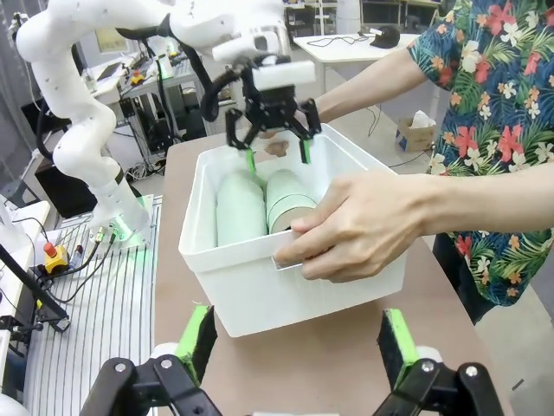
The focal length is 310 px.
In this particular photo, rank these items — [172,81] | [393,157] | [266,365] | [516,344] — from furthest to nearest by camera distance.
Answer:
[393,157] → [172,81] → [516,344] → [266,365]

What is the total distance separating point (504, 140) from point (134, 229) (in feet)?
3.29

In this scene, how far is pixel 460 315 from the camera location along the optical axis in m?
0.51

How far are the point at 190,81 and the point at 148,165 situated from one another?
2.641ft

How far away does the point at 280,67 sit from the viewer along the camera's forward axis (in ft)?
1.14

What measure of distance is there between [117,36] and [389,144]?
106.55 inches

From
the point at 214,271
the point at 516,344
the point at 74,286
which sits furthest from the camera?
the point at 516,344

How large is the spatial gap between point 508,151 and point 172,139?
102.82 inches

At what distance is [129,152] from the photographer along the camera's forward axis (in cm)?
234.0

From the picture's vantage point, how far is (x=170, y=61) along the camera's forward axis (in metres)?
2.17

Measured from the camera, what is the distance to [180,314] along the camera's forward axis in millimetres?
587

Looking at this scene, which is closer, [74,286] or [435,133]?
[74,286]

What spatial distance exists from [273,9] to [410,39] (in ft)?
6.73

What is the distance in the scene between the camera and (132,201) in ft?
3.02

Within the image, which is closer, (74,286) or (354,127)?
(74,286)

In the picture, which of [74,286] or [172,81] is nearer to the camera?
[74,286]

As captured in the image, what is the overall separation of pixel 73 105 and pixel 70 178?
1.59m

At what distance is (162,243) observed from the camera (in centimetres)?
72.4

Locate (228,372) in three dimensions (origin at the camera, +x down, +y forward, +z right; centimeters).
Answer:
(26.9, 49.7, -8.6)

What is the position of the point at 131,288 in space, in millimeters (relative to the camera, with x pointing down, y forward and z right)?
(199, 809, -417)

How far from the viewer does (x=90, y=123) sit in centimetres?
70.6

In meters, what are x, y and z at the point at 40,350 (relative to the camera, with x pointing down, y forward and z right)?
(0.386, 0.663, -0.692)

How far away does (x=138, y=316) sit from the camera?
2.435 ft
